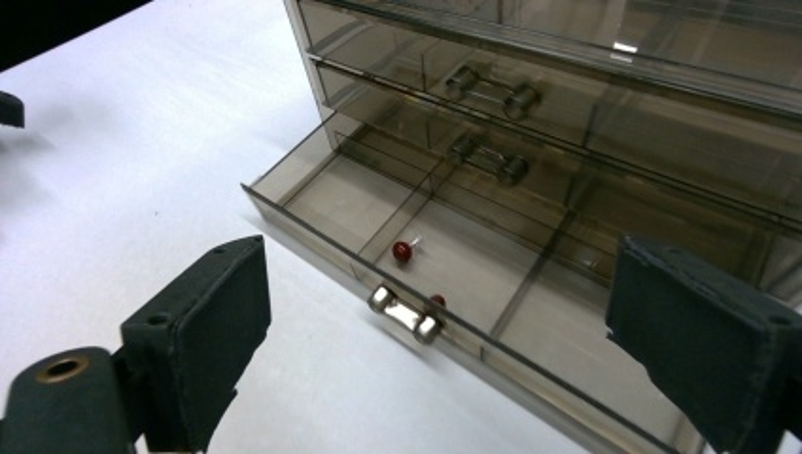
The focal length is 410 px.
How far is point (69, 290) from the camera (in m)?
0.231
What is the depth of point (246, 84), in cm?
34.5
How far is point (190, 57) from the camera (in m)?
0.390
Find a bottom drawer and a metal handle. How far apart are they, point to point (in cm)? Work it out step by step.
Bottom drawer: at (360, 193), depth ≈ 24.7 cm
Metal handle: at (424, 326), depth ≈ 17.1 cm
Difference in the image plane ≈ 7.0 cm
Depth difference = 24.7 − 17.1 = 7.6 cm
Distance = √(difference in the image plane² + depth difference²) = √(7.0² + 7.6²) = 10.3 cm
